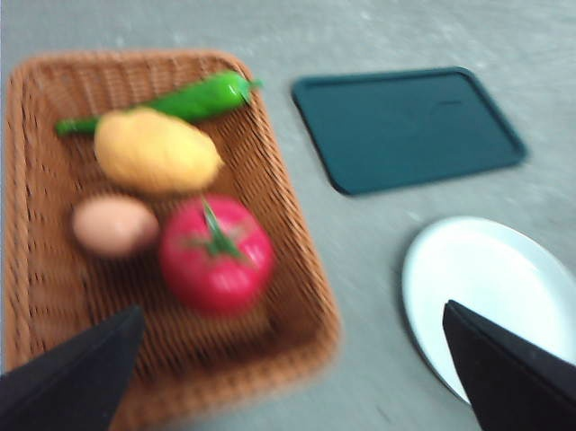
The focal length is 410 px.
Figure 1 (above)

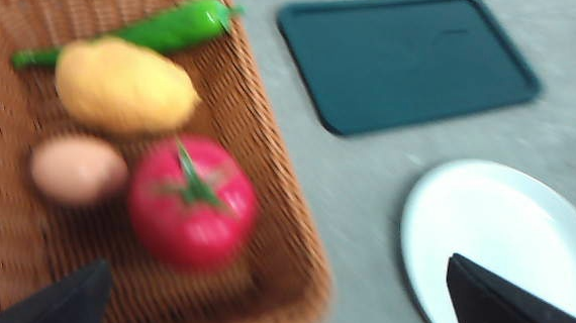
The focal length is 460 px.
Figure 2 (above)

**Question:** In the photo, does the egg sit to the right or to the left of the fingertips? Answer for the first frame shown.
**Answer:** left

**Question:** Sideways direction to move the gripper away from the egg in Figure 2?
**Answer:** right

